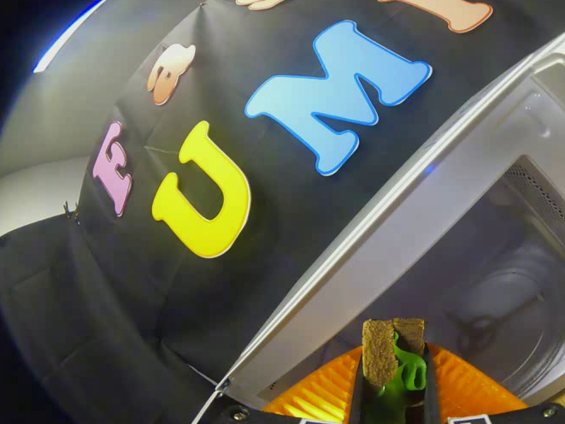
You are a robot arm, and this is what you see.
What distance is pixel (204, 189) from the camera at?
680 mm
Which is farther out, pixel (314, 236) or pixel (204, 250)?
Pixel (204, 250)
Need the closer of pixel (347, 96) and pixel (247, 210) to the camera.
Pixel (347, 96)
